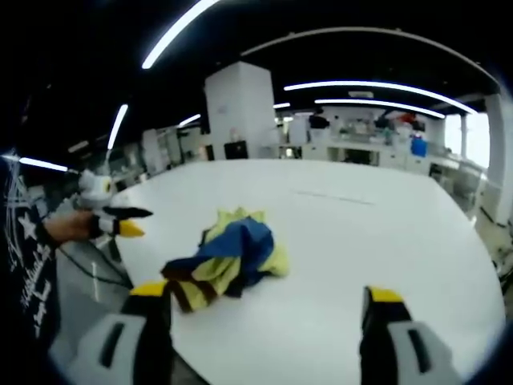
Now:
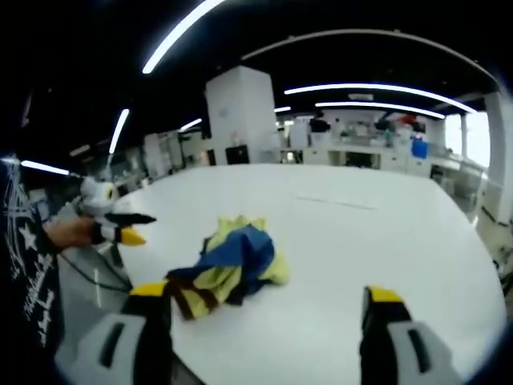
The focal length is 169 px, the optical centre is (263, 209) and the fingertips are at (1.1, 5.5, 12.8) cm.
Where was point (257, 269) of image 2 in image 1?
[257, 261]
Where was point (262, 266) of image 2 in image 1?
[261, 257]
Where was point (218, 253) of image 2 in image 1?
[216, 244]
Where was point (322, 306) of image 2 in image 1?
[322, 300]
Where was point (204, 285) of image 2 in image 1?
[203, 276]
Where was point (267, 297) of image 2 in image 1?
[266, 290]
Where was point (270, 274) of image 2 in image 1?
[269, 266]
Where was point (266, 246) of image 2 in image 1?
[265, 238]
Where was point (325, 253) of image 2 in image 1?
[325, 246]
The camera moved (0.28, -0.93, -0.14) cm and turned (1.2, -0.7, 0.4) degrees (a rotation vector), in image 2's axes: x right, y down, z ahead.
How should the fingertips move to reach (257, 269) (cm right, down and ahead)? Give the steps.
Same point in image 1: (257, 261)
Lens distortion: small
Without the rotation = (257, 261) rotated by (-1.2, 0.7, -0.4) degrees = (259, 265)
Parallax in y = 265 - 269 = -4 px, too small to triangulate
Depth by eye ~ 27.2 cm
Right of the camera ~ -1.0 cm
Down from the camera ~ 10.3 cm
Offset = (right, down, depth) - fingertips = (-1.0, 10.3, 27.2) - (1.1, 5.5, 12.8) = (-2.1, 4.8, 14.4) cm
Is that point where the fingertips would close? no
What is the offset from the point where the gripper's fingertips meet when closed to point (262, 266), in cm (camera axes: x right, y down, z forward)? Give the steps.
Same point in image 1: (261, 257)
Lens distortion: small
Without the rotation = (261, 257) rotated by (-1.2, 0.7, -0.4) degrees = (263, 261)
Parallax in y = 261 - 266 = -5 px, too small to triangulate
Depth by eye ~ 27.7 cm
Right of the camera ~ -0.2 cm
Down from the camera ~ 9.9 cm
Offset = (right, down, depth) - fingertips = (-0.2, 9.9, 27.7) - (1.1, 5.5, 12.8) = (-1.3, 4.4, 14.9) cm
Is that point where the fingertips would close? no
